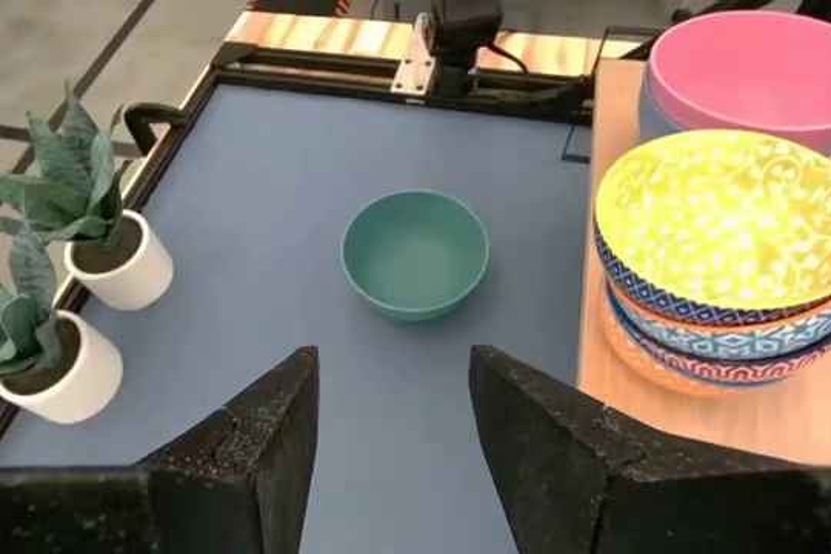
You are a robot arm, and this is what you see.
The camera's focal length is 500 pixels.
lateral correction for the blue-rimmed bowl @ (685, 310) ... right
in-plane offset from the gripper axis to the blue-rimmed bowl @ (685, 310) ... right 15.5 cm; down 4.1 cm
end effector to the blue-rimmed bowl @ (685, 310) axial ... 12.8 cm
